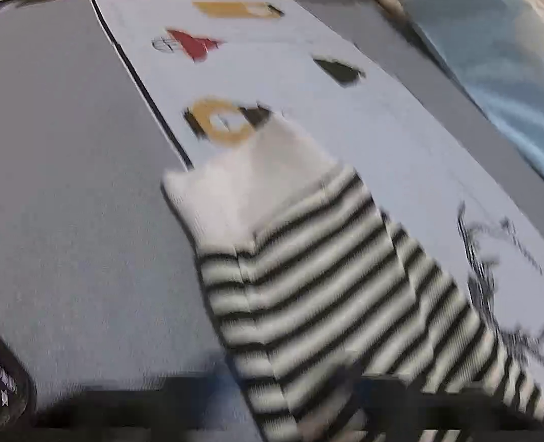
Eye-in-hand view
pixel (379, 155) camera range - 0.311 meters
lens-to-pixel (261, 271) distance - 0.194 meters
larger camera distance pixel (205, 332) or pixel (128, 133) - pixel (128, 133)
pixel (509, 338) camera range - 0.226 meters
